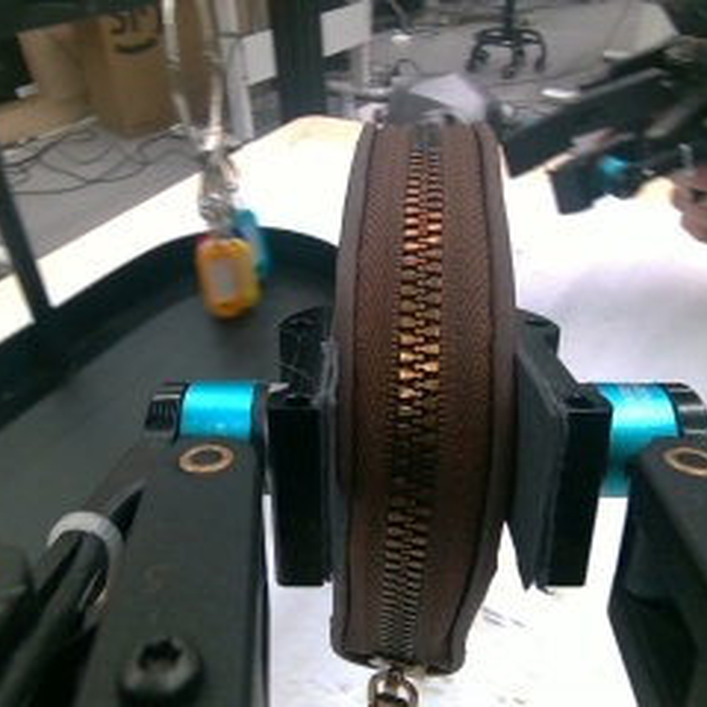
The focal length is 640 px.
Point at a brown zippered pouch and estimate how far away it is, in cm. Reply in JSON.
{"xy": [419, 384], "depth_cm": 8.6}
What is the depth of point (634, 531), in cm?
7.4
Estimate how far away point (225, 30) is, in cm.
209.0
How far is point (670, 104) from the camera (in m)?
0.317
